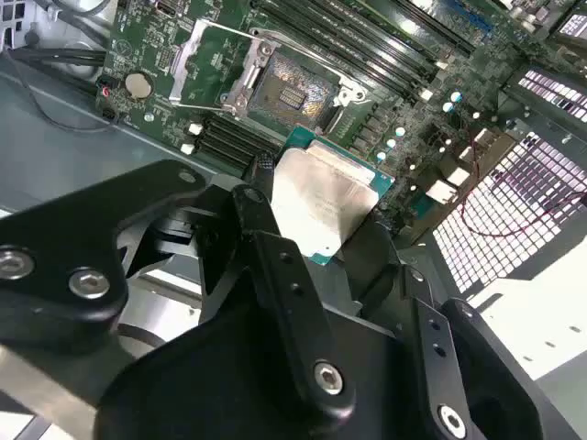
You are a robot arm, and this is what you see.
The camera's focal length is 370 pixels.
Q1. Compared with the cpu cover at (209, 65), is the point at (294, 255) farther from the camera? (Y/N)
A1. N

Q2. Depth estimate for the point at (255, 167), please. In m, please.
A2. approximately 0.135 m

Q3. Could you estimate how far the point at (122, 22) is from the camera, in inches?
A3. approximately 10.5 in

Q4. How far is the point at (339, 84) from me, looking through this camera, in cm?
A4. approximately 28.8 cm

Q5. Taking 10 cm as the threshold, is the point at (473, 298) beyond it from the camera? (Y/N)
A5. Y

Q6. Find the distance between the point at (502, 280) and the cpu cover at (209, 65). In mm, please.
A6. approximately 259 mm

